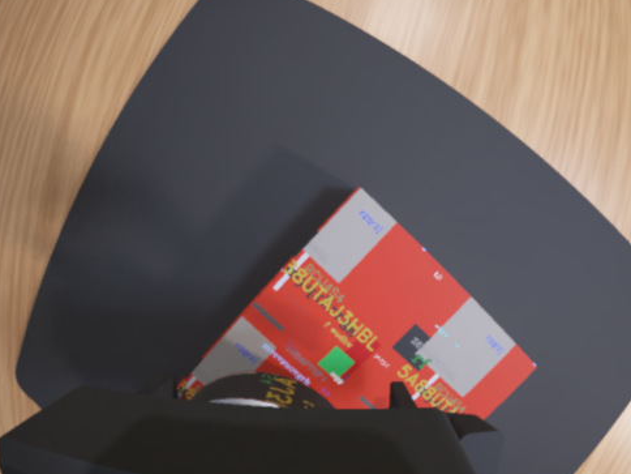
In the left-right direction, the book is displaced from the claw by 3.6 centimeters right.
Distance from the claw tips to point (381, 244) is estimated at 7.3 centimeters.
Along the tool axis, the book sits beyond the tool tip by 2.1 centimeters.
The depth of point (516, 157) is 17.9 centimeters.
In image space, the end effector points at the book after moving up.
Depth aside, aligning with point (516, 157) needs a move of 11.2 centimeters right and 10.0 centimeters up.
